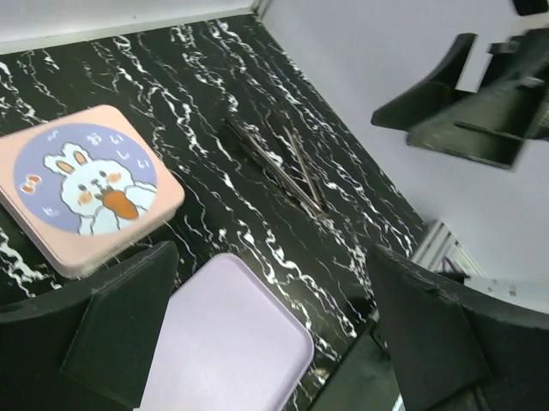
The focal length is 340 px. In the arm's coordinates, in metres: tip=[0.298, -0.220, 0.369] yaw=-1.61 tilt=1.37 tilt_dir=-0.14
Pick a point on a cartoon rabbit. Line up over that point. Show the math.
Cartoon rabbit: pixel (99, 192)
Spot straight below the gripper: (140, 335)
Error right in the picture ≈ -0.089 m
Error up in the picture ≈ 0.160 m
Picture right, in the arm's axes = (cos(yaw), sin(yaw)) = (cos(-1.61), sin(-1.61)) = (-0.039, -0.999)
Picture up, in the arm's axes = (-sin(yaw), cos(yaw)) = (0.999, -0.039)
Move = error right · picture right + error up · picture up = -0.089 · (-0.039, -0.999) + 0.160 · (0.999, -0.039) = (0.163, 0.083) m
Goal = tip + move = (0.298, -0.220) + (0.163, 0.083) = (0.461, -0.137) m
Distance to move = √(0.163² + 0.083²) = 0.183 m
Lined up before moving (within 0.02 m)? 0.183 ≥ 0.02, so no
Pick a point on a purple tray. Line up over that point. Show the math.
Purple tray: pixel (235, 351)
Spot straight below the gripper: (140, 335)
Error right in the picture ≈ 0.133 m
Error up in the picture ≈ -0.013 m
Picture right, in the arm's axes = (cos(yaw), sin(yaw)) = (cos(-1.61), sin(-1.61)) = (-0.039, -0.999)
Picture up, in the arm's axes = (-sin(yaw), cos(yaw)) = (0.999, -0.039)
Move = error right · picture right + error up · picture up = 0.133 · (-0.039, -0.999) + (-0.013) · (0.999, -0.039) = (-0.018, -0.132) m
Goal = tip + move = (0.298, -0.220) + (-0.018, -0.132) = (0.280, -0.352) m
Distance to move = √((-0.018)² + (-0.132)²) = 0.133 m
Lined up before moving (within 0.02 m)? 0.133 ≥ 0.02, so no
